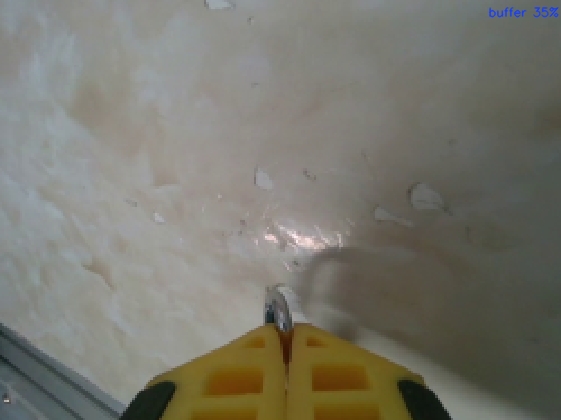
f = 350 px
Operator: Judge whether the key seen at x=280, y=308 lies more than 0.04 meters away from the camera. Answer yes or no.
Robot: Yes.
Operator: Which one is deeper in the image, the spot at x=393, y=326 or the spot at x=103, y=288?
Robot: The spot at x=103, y=288.
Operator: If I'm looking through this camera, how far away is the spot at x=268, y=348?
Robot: About 0.077 meters.
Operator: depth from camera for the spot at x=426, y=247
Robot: About 0.087 meters.
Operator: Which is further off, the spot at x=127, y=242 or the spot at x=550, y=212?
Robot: The spot at x=127, y=242.
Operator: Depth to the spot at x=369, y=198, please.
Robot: About 0.092 meters.
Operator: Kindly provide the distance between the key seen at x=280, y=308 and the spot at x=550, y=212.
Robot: About 0.066 meters.
